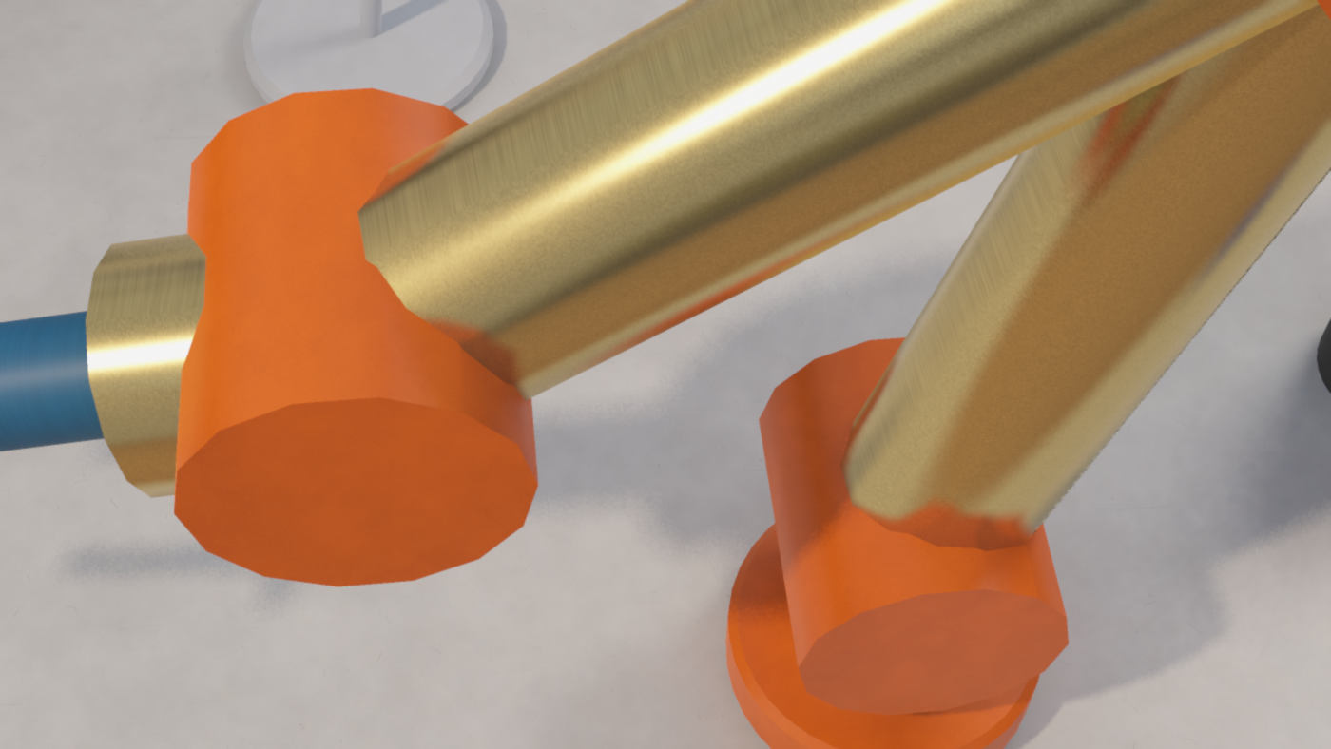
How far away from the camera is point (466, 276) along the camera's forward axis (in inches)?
21.34

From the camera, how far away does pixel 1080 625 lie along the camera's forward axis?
88.6 cm

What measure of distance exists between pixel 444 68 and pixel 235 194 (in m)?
0.49

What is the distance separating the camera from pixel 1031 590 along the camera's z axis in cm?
71.8

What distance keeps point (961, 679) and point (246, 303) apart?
35.3 centimetres

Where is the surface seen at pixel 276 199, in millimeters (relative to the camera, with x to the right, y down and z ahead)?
(-116, -52, 570)

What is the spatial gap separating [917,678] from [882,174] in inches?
12.09

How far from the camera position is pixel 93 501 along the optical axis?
0.92 m

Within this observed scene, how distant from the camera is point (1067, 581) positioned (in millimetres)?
900

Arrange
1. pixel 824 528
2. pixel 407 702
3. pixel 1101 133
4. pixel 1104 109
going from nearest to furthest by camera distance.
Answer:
pixel 1104 109 < pixel 1101 133 < pixel 824 528 < pixel 407 702

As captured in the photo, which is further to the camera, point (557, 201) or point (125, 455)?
point (125, 455)

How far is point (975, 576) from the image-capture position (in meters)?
0.71

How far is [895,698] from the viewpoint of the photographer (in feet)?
2.55

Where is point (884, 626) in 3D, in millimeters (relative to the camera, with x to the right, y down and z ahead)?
(83, 95, 724)

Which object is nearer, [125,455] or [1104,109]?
[1104,109]

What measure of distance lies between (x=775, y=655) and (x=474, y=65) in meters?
0.40

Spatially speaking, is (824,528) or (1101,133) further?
(824,528)

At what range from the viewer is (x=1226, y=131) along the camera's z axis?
0.54m

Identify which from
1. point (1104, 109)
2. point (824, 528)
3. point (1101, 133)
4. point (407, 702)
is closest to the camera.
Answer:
point (1104, 109)

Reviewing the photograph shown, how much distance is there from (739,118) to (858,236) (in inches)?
20.14

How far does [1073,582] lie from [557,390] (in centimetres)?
26.8

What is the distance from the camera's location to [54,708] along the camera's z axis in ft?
2.81

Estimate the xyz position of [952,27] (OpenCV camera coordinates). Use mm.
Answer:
(73, -89, 491)
